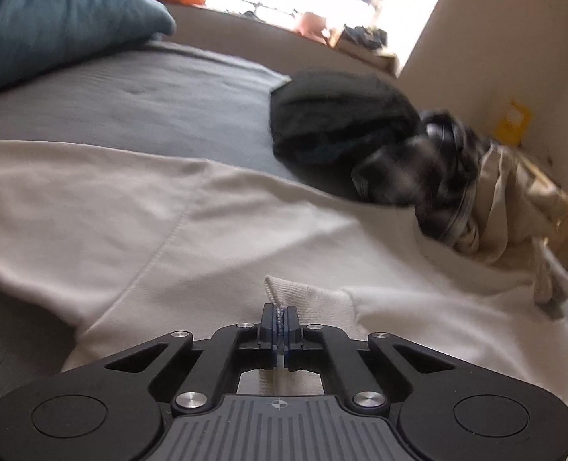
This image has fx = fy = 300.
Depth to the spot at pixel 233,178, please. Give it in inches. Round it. I'd say 10 inches.
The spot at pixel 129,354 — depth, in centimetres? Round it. Roughly 8 centimetres.
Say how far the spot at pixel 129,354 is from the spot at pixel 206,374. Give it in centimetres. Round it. About 3 centimetres.
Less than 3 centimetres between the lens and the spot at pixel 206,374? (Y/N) N
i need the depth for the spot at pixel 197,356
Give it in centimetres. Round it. Close to 9 centimetres.
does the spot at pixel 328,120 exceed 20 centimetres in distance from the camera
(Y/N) Y
